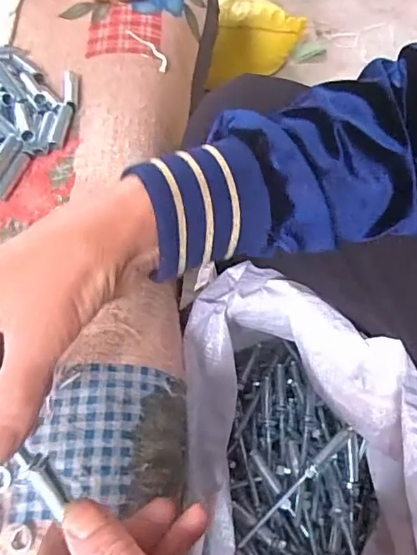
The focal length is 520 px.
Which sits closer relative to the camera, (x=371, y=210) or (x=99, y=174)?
(x=371, y=210)

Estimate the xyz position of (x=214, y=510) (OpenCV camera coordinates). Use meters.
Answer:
(0.007, 0.174, 0.402)

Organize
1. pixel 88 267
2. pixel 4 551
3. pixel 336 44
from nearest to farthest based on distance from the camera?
pixel 88 267 → pixel 4 551 → pixel 336 44

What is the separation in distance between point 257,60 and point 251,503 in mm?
971

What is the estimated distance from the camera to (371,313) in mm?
425

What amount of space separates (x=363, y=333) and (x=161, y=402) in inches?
7.52

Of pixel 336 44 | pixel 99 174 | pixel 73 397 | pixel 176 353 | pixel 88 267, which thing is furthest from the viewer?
pixel 336 44

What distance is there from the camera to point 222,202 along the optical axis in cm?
28.7

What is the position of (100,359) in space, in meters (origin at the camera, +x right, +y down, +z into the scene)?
(-0.065, 0.049, 0.332)

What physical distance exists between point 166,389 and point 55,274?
5.33 inches

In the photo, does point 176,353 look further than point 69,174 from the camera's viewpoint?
No

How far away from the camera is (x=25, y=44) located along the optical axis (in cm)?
53.0

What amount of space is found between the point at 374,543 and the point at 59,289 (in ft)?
1.31

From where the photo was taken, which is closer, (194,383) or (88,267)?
(88,267)

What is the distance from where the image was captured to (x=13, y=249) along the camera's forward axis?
24.8 cm

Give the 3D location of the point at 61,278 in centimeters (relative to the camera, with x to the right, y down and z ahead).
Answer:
(-6.4, 0.0, 23.6)

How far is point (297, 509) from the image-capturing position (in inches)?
19.06

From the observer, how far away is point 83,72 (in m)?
0.48

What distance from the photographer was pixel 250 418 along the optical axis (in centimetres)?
55.4

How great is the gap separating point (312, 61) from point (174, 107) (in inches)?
36.08

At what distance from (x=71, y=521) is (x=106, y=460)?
0.234 ft

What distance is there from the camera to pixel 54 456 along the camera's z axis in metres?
0.30

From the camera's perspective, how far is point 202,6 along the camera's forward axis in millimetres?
598
